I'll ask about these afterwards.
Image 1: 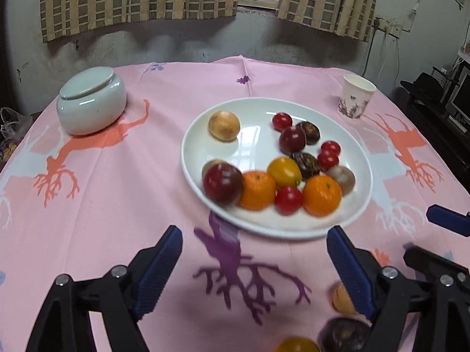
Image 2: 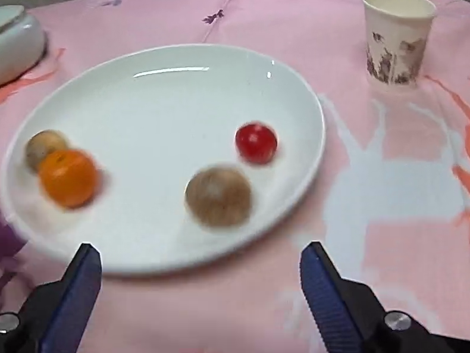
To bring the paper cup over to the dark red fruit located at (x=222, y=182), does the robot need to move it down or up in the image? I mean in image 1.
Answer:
down
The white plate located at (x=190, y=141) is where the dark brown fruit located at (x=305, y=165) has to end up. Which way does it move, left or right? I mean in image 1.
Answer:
left
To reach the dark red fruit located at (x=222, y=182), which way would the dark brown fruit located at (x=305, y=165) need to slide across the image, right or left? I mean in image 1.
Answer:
left
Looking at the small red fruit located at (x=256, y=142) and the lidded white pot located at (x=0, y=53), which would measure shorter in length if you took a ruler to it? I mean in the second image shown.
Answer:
small red fruit
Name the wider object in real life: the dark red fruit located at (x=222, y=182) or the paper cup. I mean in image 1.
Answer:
paper cup
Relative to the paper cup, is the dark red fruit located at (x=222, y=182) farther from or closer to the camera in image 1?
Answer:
closer
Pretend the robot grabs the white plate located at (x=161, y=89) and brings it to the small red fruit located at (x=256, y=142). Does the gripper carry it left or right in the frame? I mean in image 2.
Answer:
right
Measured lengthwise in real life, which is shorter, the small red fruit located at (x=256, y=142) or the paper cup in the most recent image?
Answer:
small red fruit
